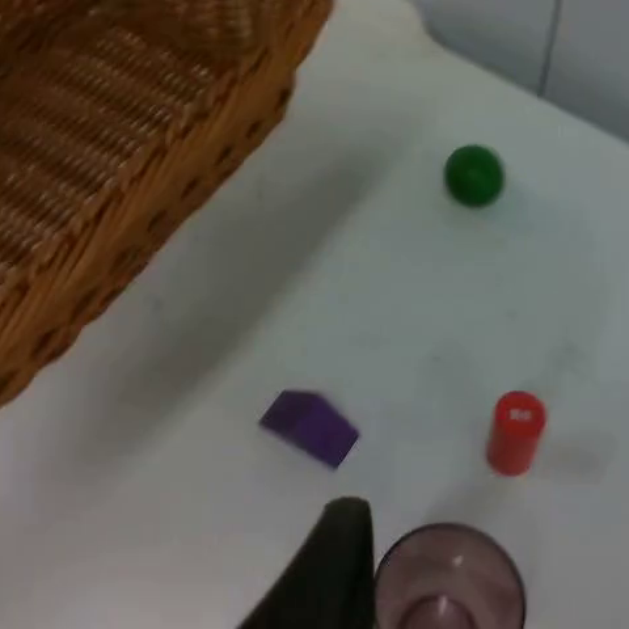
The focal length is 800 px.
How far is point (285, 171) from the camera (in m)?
0.615
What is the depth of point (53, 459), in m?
0.488
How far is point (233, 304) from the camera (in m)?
0.550
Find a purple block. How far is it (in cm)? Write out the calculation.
Position in the image: (302, 418)
Edges: (275, 400), (350, 447)
Span in pixels = √((350 - 275)² + (447 - 400)²) = 89 px
True span ≈ 5.7 cm
Depth = focal length · true span / span in pixels = 800 · 5.7 / 89 = 51.2 cm
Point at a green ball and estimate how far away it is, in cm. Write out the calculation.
Position in the image: (473, 173)
Edges: (474, 146), (474, 206)
Span in pixels = 206 - 146 = 60 px
True span ≈ 4.3 cm
Depth = focal length · true span / span in pixels = 800 · 4.3 / 60 = 57.3 cm
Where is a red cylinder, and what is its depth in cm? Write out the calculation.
Position in the image: (518, 426)
Edges: (491, 425), (539, 441)
Span in pixels = √((539 - 491)² + (441 - 425)²) = 51 px
True span ≈ 2.9 cm
Depth = focal length · true span / span in pixels = 800 · 2.9 / 51 = 45.5 cm
